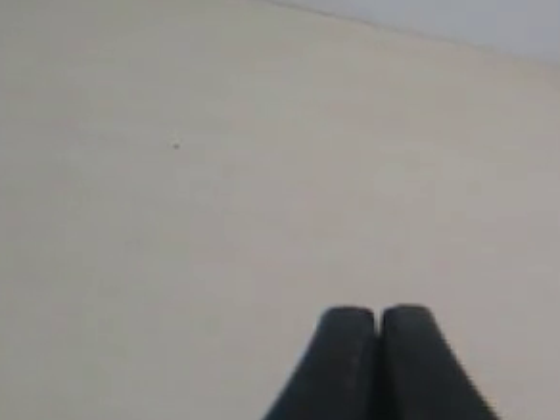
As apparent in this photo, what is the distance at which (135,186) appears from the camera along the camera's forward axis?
1.575 ft

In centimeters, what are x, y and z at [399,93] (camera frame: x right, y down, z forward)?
(7.7, -7.5, 60.5)

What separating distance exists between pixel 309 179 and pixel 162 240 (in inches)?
3.77

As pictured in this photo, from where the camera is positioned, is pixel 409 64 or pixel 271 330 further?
pixel 409 64

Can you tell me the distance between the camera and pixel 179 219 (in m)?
0.463

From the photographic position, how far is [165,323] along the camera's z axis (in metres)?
0.403

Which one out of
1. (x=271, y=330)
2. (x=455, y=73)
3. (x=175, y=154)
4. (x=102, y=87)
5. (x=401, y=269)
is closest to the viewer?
(x=271, y=330)

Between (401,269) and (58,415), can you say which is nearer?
(58,415)

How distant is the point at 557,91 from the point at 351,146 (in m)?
0.189

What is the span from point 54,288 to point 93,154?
106mm

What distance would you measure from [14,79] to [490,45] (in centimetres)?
33.3

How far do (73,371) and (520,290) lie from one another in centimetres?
20.6

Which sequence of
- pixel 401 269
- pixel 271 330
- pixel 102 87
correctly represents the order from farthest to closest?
pixel 102 87 > pixel 401 269 > pixel 271 330

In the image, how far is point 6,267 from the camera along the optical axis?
1.378ft

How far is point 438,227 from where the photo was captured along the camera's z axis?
485mm

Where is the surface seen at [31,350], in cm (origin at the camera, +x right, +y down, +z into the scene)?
(-9.4, 5.3, 38.3)

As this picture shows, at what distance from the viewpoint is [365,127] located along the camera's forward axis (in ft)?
1.840

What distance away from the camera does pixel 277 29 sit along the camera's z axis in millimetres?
657

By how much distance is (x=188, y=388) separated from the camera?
376mm

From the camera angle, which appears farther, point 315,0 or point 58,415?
point 315,0

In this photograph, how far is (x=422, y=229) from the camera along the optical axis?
48.1 centimetres

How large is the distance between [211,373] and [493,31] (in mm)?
391

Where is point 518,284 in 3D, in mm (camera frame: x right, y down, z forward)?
(115, 36, 454)
